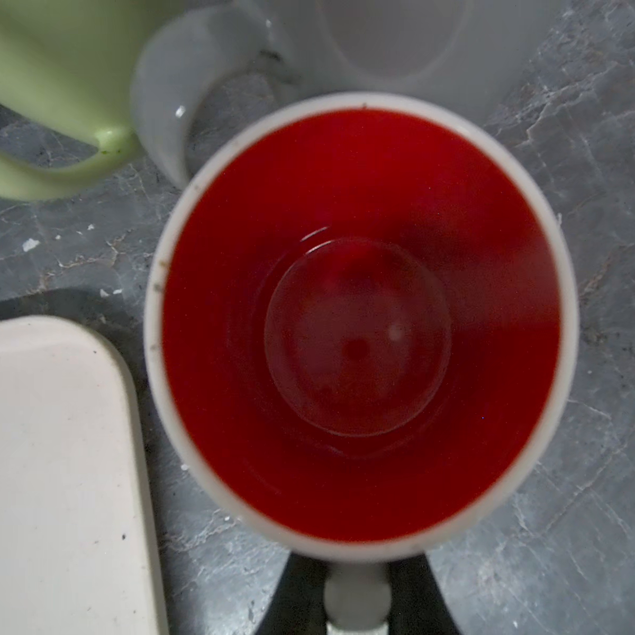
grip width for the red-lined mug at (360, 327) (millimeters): 84
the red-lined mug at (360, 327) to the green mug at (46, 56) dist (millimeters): 114
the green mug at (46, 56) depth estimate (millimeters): 92
